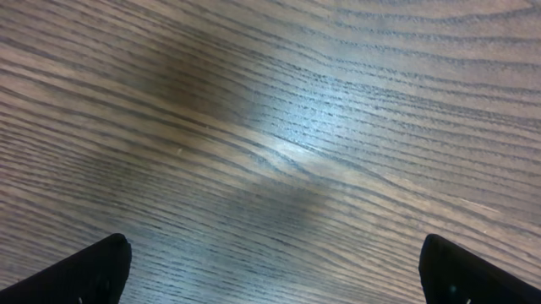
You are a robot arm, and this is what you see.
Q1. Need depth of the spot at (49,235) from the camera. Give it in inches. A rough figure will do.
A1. 6 inches

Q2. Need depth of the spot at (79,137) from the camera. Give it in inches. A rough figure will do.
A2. 6 inches

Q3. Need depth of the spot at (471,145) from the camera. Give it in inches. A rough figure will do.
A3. 7 inches

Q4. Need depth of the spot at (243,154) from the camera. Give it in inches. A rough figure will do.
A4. 6 inches

